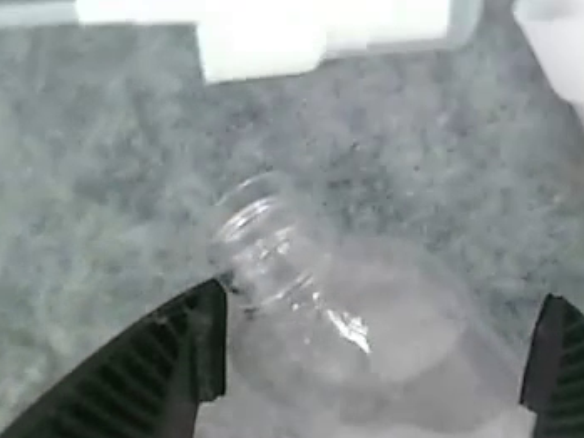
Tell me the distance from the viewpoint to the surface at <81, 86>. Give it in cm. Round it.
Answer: approx. 13 cm
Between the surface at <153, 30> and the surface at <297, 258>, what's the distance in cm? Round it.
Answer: approx. 5 cm
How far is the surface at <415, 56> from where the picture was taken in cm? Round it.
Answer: approx. 13 cm
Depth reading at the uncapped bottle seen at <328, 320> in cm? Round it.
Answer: approx. 13 cm
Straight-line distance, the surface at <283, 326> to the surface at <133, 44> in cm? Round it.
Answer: approx. 6 cm
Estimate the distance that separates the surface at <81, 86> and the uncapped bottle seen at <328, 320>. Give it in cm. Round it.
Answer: approx. 6 cm
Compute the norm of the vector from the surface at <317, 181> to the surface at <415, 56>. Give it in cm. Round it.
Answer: approx. 3 cm
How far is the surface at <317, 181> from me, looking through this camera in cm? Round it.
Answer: approx. 14 cm
